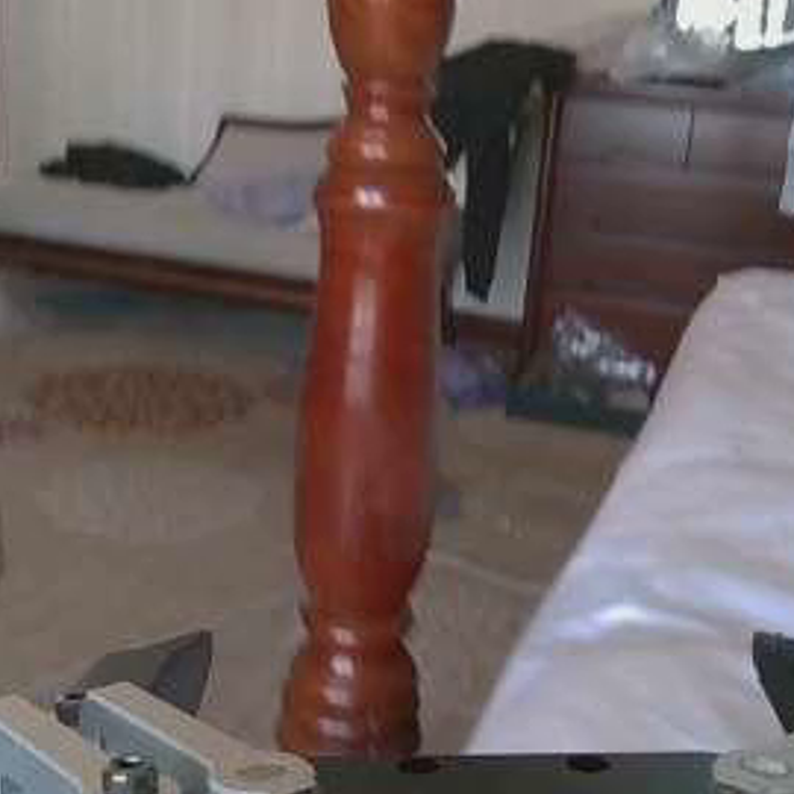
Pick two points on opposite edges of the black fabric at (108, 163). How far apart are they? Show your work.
Physical size ≈ 42.4 cm
Opposite edges: (58, 156), (184, 174)
Apparent size = √((184 - 58)² + (174 - 156)²) = 127 px
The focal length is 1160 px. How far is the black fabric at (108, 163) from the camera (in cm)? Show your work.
Distance = focal length · physical size / apparent size = 1160 · 42.4 / 127 = 387.3 cm
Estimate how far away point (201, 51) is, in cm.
392.7
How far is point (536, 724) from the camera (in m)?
0.531
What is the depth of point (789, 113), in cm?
298.3
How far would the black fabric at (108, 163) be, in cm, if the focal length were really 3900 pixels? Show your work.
Distance = focal length · physical size / apparent size = 3900 · 42.4 / 127 = 1302.0 cm
